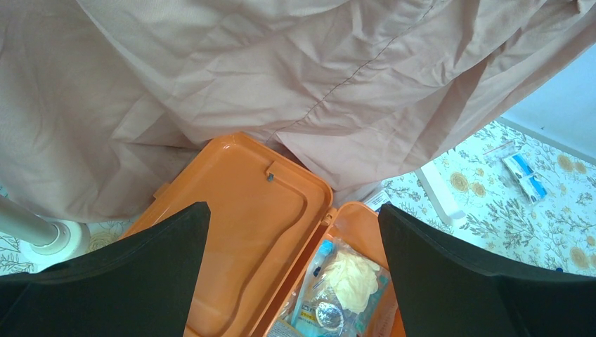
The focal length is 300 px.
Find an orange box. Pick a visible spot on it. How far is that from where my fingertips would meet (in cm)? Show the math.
Where the fingertips would meet: pixel (295, 209), depth ~ 14.9 cm
Orange box: pixel (268, 198), depth ~ 34.6 cm
Ahead = object depth - fingertip depth = 34.6 - 14.9 = 19.7 cm
Right of the fingertips ~ -3.4 cm
Down from the fingertips ~ 1.2 cm
Distance = sqrt(ahead**2 + right**2 + down**2) = sqrt(19.7**2 + (-3.4)**2 + 1.2**2) = 20.0 cm
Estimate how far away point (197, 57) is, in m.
0.22
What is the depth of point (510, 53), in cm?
23.4
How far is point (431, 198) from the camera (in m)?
0.50
